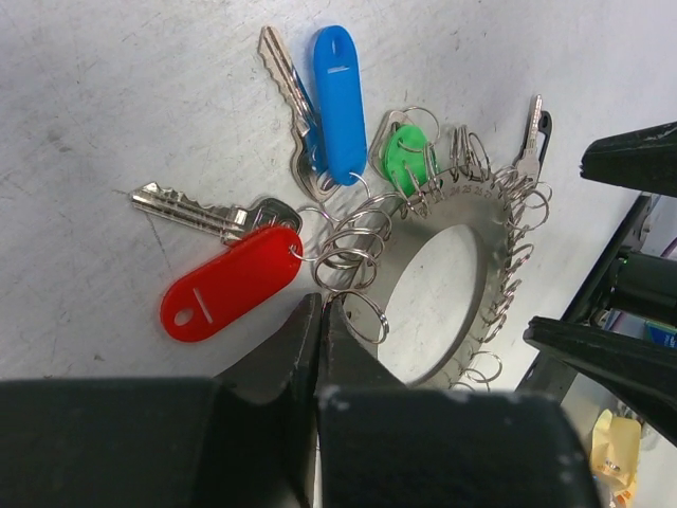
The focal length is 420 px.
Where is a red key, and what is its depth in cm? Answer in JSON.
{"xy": [219, 291], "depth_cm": 12.0}
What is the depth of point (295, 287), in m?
0.143
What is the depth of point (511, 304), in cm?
27.6
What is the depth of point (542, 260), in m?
0.294
